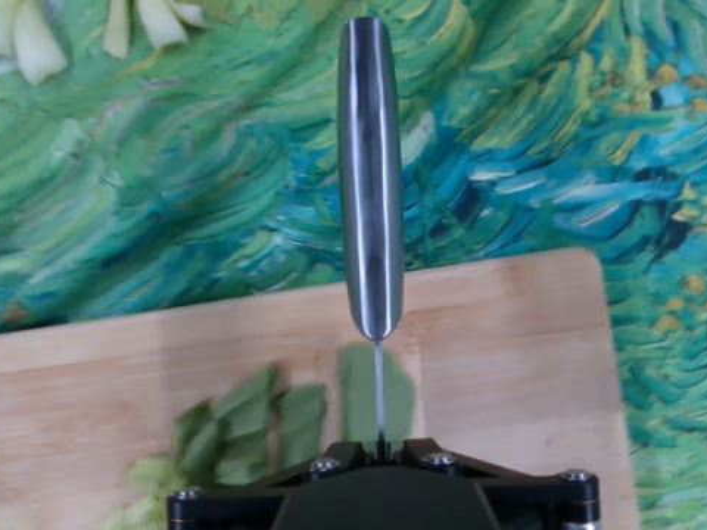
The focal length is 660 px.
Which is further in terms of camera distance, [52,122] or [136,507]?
[52,122]

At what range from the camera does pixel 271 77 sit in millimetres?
325

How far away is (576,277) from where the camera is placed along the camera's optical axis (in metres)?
0.303

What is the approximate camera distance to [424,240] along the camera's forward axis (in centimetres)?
32.1

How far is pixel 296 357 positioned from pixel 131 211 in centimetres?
10.7

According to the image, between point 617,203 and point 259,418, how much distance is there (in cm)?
19.7

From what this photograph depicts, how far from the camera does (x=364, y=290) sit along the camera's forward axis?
0.171 meters

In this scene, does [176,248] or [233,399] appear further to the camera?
[176,248]

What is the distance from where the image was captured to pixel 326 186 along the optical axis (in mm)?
322

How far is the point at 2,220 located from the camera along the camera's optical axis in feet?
1.079

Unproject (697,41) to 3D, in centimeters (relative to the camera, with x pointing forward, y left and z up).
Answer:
(31.8, -16.8, 10.9)

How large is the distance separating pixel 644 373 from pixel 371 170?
0.214m

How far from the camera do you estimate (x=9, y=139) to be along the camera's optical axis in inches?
13.07

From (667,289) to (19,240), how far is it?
312mm

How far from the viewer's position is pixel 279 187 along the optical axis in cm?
32.3

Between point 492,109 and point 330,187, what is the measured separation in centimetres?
8.6

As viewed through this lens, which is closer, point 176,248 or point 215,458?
point 215,458

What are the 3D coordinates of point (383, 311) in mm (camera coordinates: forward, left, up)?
(171, -8, -12)

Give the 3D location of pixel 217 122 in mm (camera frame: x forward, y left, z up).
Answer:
(326, 66, 68)

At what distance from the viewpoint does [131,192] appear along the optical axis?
1.071ft

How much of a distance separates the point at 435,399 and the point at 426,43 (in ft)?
0.556
